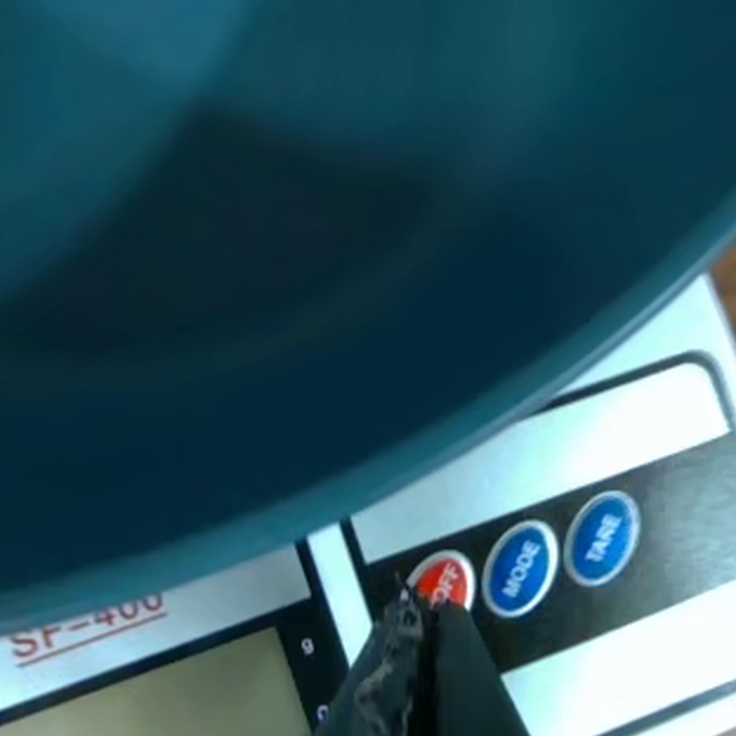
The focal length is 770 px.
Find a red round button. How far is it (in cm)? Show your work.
Pixel: (442, 579)
Edge pixels: (409, 579), (472, 579)
Apparent size = 472 − 409 = 63 px
Real size ≈ 1.0 cm
Depth = focal length × real size ÷ apparent size = 770 × 1.0 ÷ 63 = 12.2 cm
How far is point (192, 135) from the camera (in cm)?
11.6
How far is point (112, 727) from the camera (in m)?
0.115
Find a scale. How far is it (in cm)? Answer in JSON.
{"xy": [605, 531], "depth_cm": 12.6}
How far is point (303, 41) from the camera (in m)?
0.117
